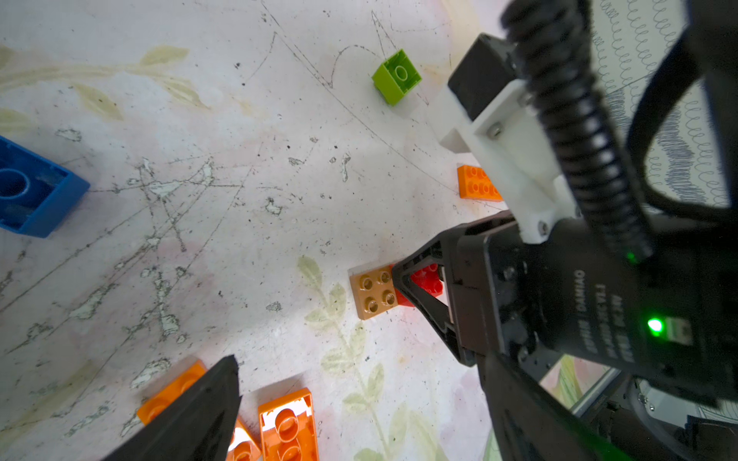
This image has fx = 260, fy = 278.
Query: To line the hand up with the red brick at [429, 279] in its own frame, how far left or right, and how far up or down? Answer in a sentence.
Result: The alignment correction needed for the red brick at [429, 279] in the tool frame is 0.050 m right and 0.036 m down.
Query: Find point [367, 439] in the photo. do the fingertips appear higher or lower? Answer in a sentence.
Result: In the photo, the fingertips appear higher than point [367, 439].
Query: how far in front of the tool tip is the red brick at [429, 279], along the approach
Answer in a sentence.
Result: The red brick at [429, 279] lies ahead of the gripper tips, along the gripper axis, by 0.096 m.
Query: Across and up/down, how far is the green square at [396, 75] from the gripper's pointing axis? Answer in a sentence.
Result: In the tool frame, pointing the fingers straight at the green square at [396, 75] calls for a shift of 0.029 m right and 0.095 m up.
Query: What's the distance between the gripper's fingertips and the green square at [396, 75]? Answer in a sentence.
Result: The green square at [396, 75] lies roughly 0.222 m from the fingertips.
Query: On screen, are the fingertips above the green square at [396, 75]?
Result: No.
